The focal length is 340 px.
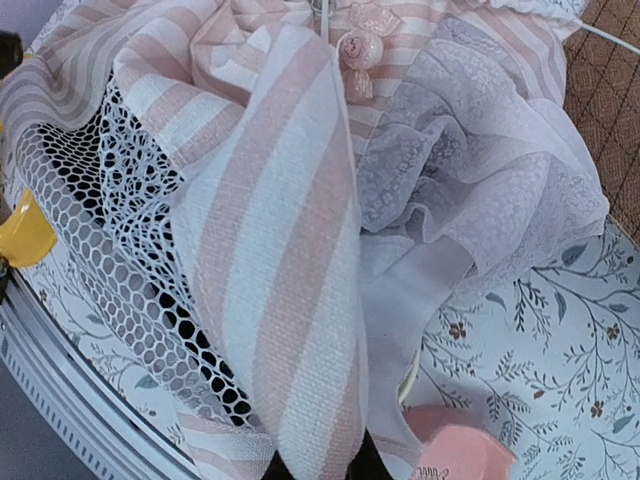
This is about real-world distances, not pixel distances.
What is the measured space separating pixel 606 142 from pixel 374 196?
0.236 m

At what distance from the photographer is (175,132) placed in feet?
0.315

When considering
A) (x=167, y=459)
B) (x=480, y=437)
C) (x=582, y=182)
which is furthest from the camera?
(x=167, y=459)

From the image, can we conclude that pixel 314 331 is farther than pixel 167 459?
No

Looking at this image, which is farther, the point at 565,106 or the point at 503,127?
the point at 565,106

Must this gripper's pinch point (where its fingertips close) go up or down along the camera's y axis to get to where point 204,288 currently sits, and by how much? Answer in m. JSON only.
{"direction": "up", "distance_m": 0.042}

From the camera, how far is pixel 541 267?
0.776 ft

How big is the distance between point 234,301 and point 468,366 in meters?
0.234

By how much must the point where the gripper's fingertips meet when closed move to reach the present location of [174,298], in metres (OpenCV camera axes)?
(-0.046, -0.034, 0.003)

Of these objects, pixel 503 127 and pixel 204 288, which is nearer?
pixel 204 288

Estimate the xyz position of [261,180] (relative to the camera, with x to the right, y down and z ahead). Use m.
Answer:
(-0.013, -0.012, 0.071)

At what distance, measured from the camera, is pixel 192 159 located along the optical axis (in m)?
0.096

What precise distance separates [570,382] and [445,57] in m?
0.278

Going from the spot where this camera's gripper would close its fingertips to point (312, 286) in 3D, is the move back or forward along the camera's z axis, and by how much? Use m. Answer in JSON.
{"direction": "back", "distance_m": 0.026}

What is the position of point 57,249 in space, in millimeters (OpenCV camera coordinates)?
(-279, 12, 287)

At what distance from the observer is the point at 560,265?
235mm

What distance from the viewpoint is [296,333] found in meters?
0.065

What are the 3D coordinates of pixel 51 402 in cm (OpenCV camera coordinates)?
(-31.2, 19.0, 27.7)

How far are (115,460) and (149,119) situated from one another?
36.1 centimetres

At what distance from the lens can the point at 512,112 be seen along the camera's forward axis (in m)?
0.155

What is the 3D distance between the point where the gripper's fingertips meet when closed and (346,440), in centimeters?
3.3

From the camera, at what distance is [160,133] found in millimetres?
96

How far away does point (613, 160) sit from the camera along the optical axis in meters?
0.212

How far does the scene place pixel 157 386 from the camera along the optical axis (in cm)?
26.5

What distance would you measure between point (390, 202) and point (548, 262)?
0.569ft

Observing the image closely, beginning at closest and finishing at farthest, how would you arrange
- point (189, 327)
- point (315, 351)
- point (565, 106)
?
point (315, 351) < point (189, 327) < point (565, 106)

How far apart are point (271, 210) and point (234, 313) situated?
0.023m
